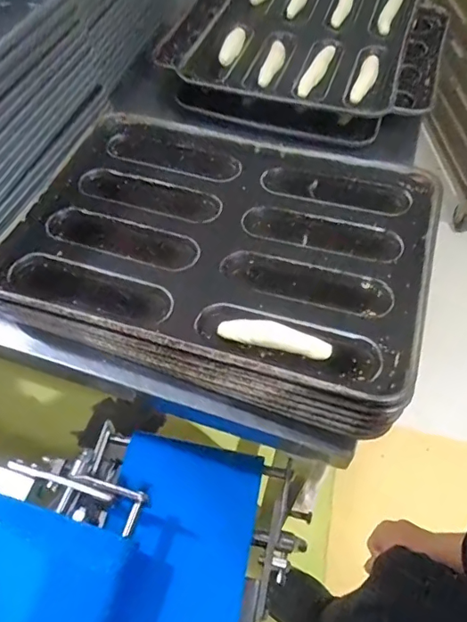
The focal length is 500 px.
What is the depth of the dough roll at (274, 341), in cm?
56.3
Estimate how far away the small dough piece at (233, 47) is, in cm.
94.0
